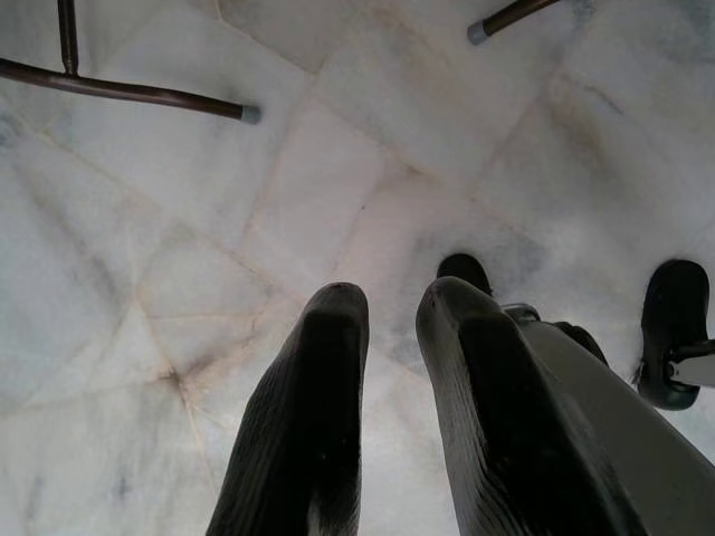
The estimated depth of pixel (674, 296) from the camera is 23.0 inches.
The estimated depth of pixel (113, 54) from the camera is 27.7 inches.
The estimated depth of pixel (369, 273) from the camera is 25.7 inches.
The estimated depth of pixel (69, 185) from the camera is 28.5 inches.
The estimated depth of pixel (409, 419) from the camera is 25.9 inches.
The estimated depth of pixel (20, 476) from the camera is 30.0 inches.
